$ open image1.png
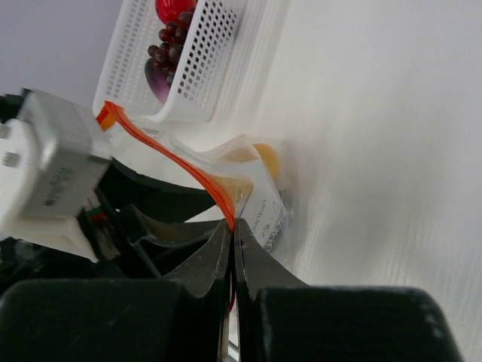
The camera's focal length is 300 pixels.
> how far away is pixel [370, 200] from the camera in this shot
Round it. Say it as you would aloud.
Thirty centimetres
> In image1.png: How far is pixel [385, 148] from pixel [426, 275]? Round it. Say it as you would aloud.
Twelve centimetres
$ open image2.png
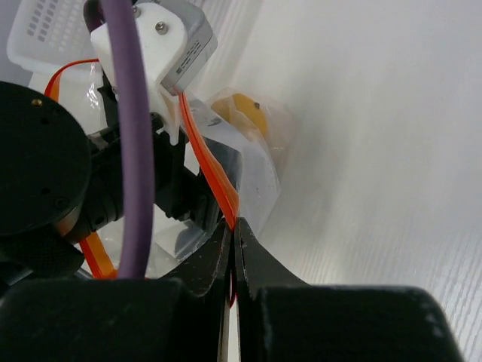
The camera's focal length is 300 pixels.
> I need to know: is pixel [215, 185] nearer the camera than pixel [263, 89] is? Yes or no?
Yes
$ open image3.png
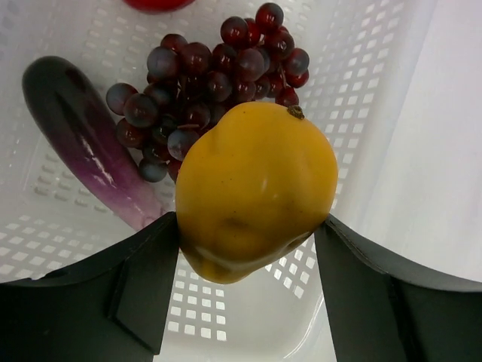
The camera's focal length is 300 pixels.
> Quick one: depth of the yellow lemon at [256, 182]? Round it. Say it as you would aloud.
Ten centimetres
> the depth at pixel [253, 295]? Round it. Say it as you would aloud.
Twenty-two centimetres
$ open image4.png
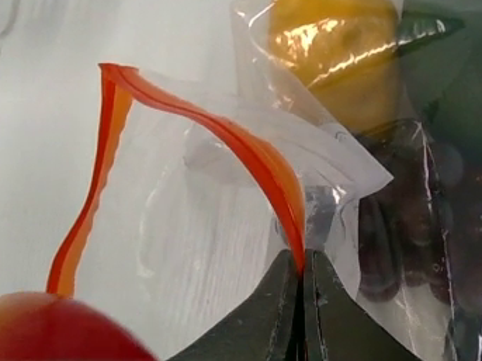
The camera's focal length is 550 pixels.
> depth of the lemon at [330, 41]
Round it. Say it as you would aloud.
Twenty-two centimetres
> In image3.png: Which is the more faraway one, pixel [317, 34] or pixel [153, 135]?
Pixel [317, 34]
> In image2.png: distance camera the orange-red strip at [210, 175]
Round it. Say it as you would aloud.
Thirteen centimetres
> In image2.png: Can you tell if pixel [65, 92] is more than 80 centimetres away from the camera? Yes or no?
No
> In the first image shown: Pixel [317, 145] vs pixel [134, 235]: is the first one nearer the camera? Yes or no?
No
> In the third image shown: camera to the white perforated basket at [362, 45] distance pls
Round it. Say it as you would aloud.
Twenty-one centimetres
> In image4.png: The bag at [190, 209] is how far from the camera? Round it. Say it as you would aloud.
Thirty-two centimetres
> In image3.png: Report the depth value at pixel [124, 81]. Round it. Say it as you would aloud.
Twenty-four centimetres
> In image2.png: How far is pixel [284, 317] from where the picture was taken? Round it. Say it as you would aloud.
Three centimetres
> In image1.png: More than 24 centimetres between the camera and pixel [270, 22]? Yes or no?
Yes
